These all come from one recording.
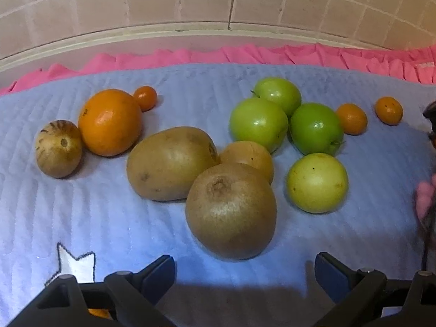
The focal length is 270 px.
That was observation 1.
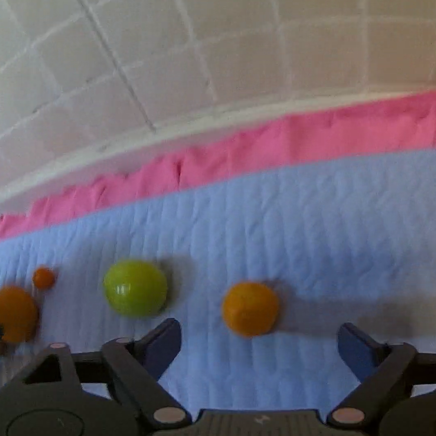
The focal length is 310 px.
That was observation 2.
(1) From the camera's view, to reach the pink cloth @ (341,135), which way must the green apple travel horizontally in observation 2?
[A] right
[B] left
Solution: A
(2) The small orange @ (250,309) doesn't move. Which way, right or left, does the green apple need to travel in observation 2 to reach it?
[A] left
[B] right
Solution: B
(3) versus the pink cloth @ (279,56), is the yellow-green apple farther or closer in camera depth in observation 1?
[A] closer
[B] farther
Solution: A
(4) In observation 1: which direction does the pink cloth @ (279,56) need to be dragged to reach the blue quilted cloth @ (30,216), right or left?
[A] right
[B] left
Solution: B
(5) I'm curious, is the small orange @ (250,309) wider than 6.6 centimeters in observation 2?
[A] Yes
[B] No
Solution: B
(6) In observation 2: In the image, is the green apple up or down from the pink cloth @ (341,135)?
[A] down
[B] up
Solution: A
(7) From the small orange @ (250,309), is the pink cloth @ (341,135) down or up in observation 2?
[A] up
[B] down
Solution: A
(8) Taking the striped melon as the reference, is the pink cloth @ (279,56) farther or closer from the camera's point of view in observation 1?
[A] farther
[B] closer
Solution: A
